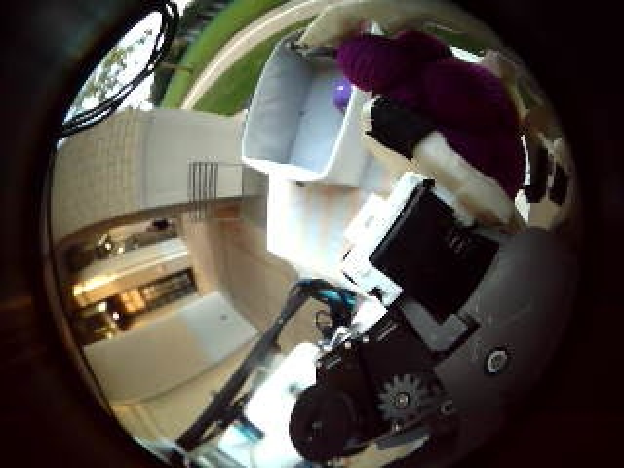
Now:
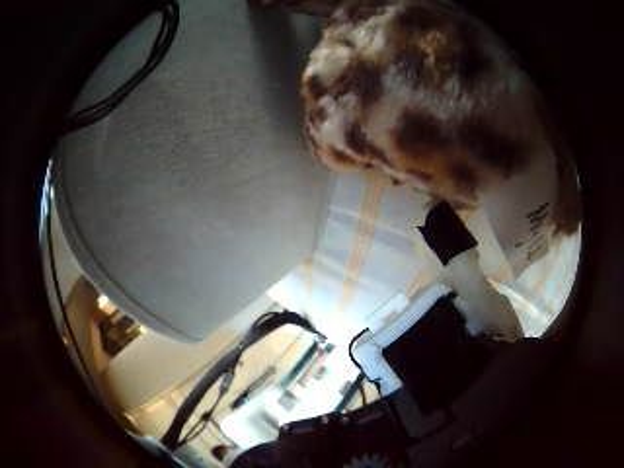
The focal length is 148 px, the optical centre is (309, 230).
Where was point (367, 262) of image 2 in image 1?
[391, 184]
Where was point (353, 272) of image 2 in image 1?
[384, 193]
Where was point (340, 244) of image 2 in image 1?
[377, 178]
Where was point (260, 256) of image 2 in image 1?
[358, 156]
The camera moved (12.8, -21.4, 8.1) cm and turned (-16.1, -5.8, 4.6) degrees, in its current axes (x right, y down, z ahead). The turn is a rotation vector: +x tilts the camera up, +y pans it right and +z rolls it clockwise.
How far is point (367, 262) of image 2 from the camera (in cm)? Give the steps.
Match in image 1: (391, 184)
Lens distortion: too large to triangulate
Depth ~ 14.0 cm
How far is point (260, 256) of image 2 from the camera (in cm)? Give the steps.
Match in image 1: (358, 156)
Lens distortion: too large to triangulate
Depth ~ 9.9 cm
